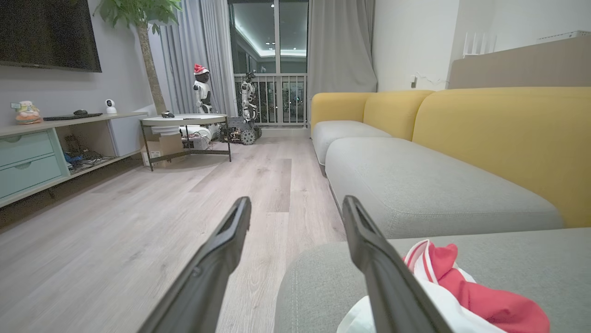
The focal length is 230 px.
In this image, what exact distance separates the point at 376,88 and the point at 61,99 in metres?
3.338

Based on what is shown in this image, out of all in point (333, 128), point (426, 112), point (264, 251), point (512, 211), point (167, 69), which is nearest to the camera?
point (512, 211)

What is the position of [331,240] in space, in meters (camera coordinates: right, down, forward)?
(0.171, 0.343, 1.075)

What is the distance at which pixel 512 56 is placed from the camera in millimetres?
1148

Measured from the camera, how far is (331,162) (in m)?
1.460

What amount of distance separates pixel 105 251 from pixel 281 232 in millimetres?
798

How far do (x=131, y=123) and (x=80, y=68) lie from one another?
56.0 cm

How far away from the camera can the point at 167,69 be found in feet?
10.356

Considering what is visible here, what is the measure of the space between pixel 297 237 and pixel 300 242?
0.035m

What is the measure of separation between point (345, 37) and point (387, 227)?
10.890ft

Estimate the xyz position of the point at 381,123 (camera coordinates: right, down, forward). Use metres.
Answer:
(0.795, -0.397, 2.121)

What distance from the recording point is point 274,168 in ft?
6.956

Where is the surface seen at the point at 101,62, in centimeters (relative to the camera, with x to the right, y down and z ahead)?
(-182.4, -97.9, 211.5)

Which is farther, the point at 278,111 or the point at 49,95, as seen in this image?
the point at 278,111

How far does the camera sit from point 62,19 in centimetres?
167.4

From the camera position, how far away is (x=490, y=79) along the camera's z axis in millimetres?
1302

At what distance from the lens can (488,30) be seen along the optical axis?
1.618 meters

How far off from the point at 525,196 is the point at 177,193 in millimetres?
1800

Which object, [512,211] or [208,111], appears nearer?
[512,211]

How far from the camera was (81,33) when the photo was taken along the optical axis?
1841mm

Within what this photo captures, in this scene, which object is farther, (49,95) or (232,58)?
(232,58)

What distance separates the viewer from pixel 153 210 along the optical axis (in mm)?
1380

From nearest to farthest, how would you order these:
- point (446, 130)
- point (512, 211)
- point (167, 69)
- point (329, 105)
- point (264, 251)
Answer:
1. point (512, 211)
2. point (264, 251)
3. point (446, 130)
4. point (329, 105)
5. point (167, 69)
